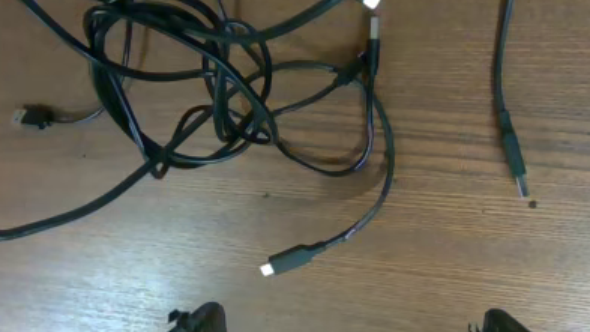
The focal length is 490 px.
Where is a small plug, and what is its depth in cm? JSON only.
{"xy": [33, 116], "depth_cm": 36.4}
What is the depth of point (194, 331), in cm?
7.8
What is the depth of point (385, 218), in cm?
31.1
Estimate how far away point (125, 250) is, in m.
0.372
